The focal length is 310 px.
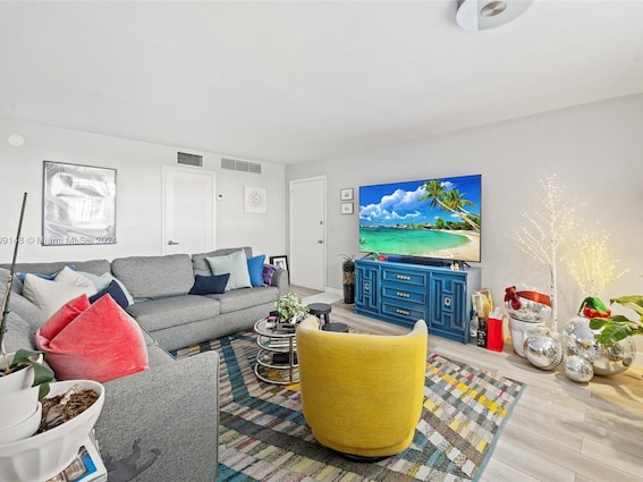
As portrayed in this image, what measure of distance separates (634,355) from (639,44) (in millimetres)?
2225

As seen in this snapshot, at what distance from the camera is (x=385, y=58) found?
81.7 inches

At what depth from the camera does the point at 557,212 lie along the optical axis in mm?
2950

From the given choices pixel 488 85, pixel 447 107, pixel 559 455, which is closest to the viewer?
pixel 559 455

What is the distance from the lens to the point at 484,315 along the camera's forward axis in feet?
10.0

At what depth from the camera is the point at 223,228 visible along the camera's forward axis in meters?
5.19

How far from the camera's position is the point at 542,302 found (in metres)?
2.78

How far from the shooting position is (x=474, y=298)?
3.18 meters

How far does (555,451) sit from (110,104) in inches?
171

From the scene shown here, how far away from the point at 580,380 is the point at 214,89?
375cm

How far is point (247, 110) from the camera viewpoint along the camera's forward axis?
122 inches

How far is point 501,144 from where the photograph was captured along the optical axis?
129 inches

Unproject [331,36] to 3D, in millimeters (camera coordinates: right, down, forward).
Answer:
(66, -1244, 1860)

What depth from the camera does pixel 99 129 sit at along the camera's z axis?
12.4ft

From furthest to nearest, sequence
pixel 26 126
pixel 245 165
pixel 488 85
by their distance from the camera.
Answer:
pixel 245 165, pixel 26 126, pixel 488 85

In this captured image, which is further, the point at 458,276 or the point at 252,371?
the point at 458,276

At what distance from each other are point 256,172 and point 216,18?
3.84 meters

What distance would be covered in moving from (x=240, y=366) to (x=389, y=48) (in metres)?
2.68

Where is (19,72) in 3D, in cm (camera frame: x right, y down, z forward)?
(-225, -126, 238)

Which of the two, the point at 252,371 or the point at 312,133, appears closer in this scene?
the point at 252,371

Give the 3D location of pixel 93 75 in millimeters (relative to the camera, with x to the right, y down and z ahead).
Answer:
(-1733, -1263, 2410)

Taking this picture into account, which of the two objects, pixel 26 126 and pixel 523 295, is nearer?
pixel 523 295

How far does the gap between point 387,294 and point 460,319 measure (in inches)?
36.4
